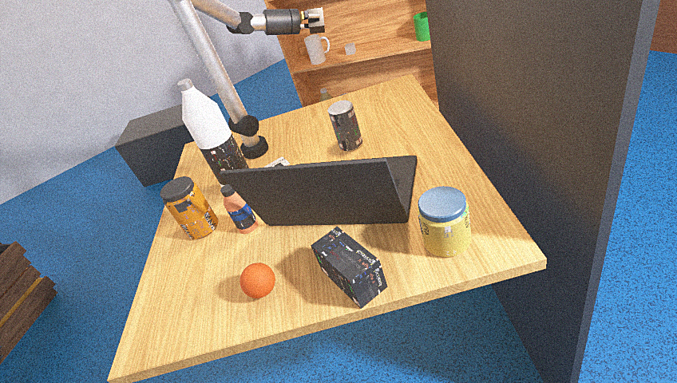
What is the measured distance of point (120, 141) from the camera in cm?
249.7

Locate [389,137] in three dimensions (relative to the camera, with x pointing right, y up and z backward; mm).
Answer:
(138, 145, -1093)

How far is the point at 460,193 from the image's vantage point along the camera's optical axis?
711mm

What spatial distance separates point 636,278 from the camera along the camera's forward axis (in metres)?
1.336

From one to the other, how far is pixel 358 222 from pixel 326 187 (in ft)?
0.444

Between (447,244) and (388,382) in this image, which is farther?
(388,382)

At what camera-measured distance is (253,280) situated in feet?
2.451

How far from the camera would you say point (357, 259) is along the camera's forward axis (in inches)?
27.34

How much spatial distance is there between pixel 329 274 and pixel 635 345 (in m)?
1.021

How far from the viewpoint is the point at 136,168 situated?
2582 mm

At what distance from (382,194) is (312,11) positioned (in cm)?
72.4

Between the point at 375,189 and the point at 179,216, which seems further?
the point at 179,216

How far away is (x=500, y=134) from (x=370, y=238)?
40.1 centimetres

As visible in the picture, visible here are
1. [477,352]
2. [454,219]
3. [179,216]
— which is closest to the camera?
[454,219]

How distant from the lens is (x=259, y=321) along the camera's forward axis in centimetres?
74.6

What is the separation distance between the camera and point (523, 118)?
79.9cm

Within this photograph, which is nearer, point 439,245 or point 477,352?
point 439,245

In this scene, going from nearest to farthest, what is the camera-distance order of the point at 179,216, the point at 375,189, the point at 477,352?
the point at 375,189 → the point at 179,216 → the point at 477,352

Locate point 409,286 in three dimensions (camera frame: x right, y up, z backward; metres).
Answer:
(0.124, -0.168, -0.718)

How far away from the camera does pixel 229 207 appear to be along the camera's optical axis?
2.941 feet

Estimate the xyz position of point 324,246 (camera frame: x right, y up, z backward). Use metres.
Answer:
(-0.025, -0.100, -0.738)

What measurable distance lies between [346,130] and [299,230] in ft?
0.986

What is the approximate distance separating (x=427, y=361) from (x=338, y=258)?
795mm
